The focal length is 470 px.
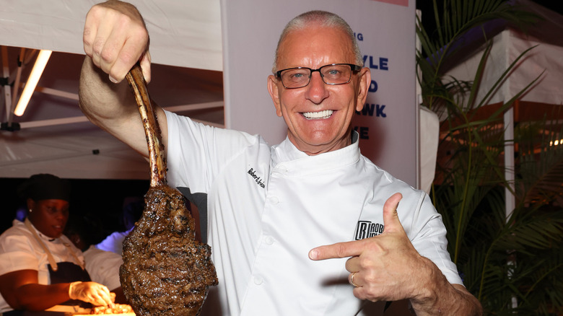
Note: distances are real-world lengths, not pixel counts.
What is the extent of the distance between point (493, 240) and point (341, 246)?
3.60 metres

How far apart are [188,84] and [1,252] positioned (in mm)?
2216

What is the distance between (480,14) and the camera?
13.8ft

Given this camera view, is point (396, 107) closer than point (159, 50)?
No

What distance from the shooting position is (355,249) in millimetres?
1284

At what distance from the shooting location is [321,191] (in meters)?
2.00

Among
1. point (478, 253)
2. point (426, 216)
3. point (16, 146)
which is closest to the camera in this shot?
point (426, 216)

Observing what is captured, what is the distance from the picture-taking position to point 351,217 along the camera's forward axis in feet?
6.32

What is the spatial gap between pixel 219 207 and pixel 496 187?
3.71 meters

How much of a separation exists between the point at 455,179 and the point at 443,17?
149cm

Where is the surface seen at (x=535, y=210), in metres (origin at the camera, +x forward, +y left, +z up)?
(4.31, -2.31, -0.48)

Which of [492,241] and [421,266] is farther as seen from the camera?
[492,241]

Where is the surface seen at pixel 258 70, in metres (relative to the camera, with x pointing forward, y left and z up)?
(3.04, 0.15, 0.56)

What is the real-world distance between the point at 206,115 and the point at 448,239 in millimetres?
2866

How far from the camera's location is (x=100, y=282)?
4.77m

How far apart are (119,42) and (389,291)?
97 centimetres

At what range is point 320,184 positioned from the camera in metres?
2.01

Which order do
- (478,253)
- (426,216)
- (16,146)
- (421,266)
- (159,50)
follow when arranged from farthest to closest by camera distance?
(16,146)
(478,253)
(159,50)
(426,216)
(421,266)

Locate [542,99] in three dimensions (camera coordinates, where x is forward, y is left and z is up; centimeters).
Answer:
(456, -251, 57)

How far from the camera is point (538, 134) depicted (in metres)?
4.57

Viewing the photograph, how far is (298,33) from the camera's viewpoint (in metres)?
1.99

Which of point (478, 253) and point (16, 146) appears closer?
point (478, 253)

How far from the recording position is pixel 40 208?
4438 mm
